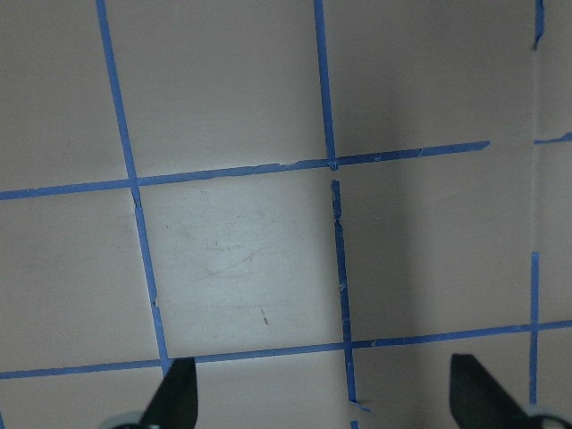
Q: How far back from the lens is the spot at pixel (30, 106)? Tell me briefly.
A: About 48.1 centimeters from the camera.
Q: what is distance of the spot at pixel (550, 342) to the camera
Tell me briefly.
A: About 53.9 centimeters from the camera.
Q: What distance is the spot at pixel (234, 400) from the camera at? Tell me briefly.
A: 55.8 centimeters.
Q: Range to the spot at pixel (379, 39)? Tell me briefly.
A: It's 46.5 centimeters away.
Q: Looking at this photo, what's the depth of the spot at pixel (335, 263)? Tell me briefly.
A: I'd say 51.8 centimeters.
